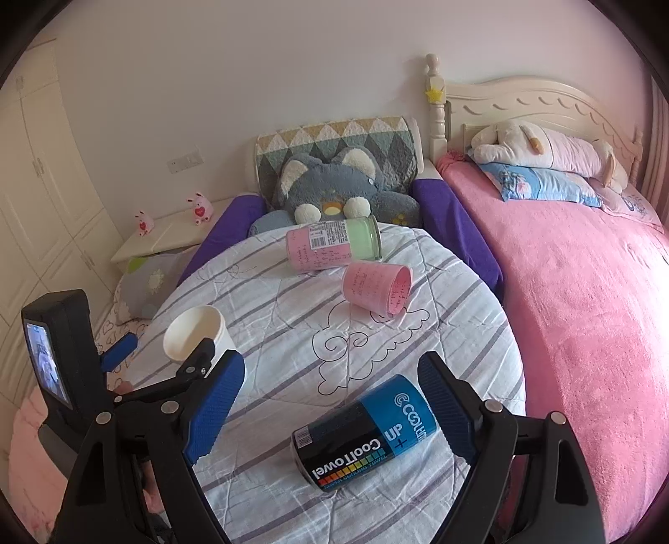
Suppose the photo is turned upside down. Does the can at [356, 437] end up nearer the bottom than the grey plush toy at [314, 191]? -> No.
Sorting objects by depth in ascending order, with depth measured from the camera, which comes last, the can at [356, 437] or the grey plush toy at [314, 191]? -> The grey plush toy.
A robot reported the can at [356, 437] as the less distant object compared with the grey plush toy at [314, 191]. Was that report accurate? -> Yes.
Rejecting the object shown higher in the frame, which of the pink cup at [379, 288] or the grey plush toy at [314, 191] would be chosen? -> The pink cup.
